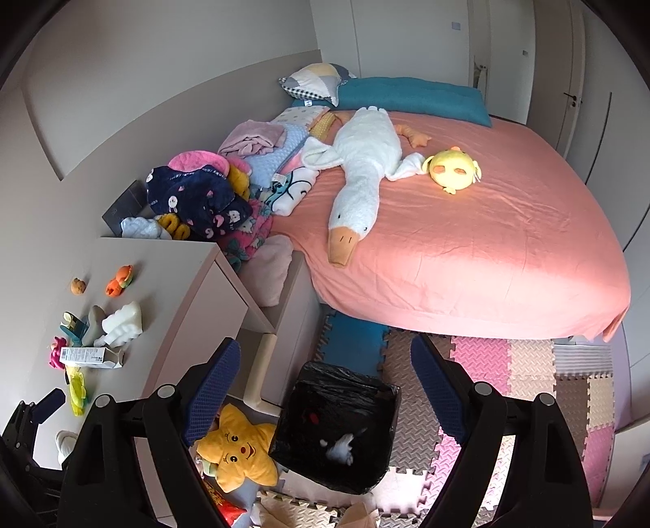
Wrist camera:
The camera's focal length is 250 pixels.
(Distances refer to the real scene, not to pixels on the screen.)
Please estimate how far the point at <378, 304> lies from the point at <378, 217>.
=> Around 30.2 cm.
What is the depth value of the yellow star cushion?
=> Around 68.4 cm.
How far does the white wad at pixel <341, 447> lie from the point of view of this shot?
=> Around 71.1 cm.
